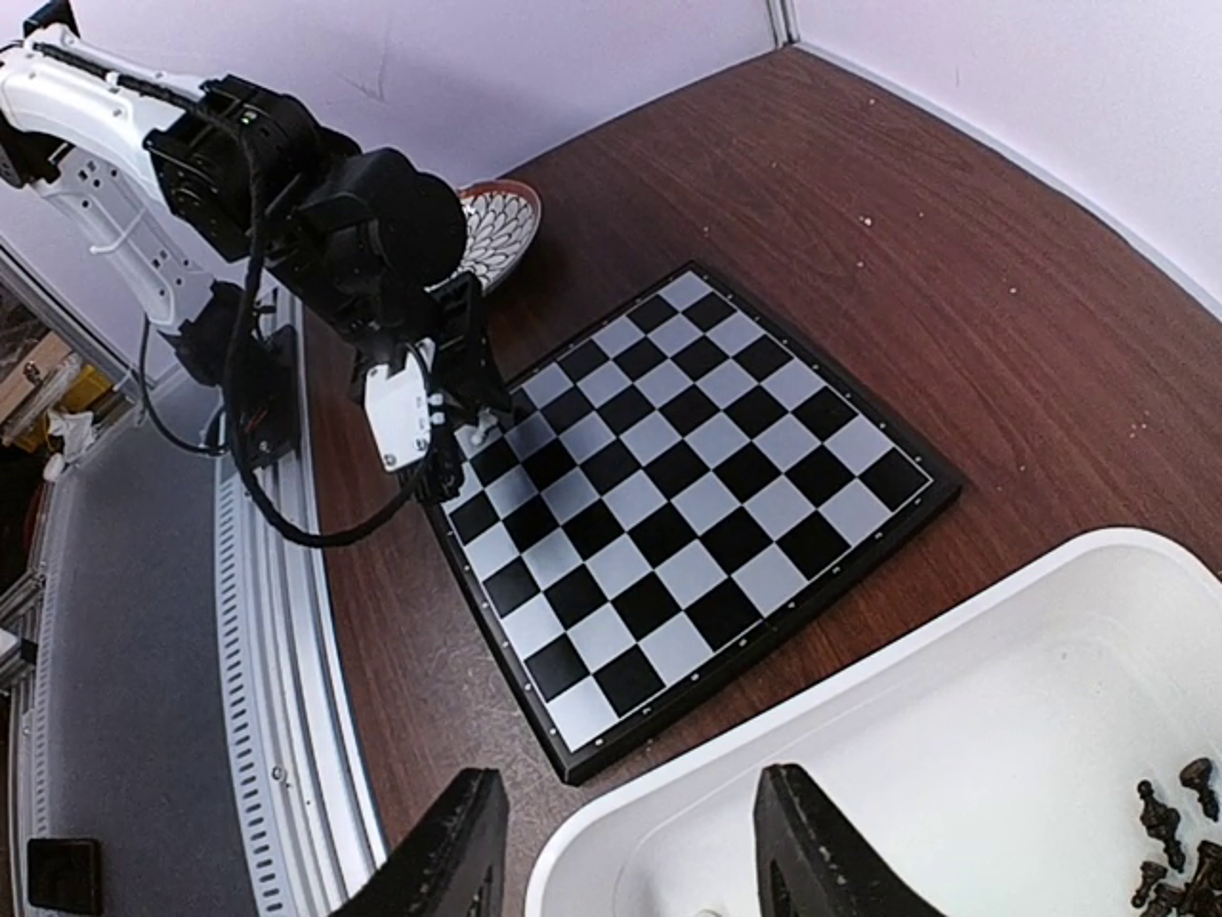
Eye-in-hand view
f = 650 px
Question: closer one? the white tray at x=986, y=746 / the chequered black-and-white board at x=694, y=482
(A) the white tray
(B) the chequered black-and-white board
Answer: A

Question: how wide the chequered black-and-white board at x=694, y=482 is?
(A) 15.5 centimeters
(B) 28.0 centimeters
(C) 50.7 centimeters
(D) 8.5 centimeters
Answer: B

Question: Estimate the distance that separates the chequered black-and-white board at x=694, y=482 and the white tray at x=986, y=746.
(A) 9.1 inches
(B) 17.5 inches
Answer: A

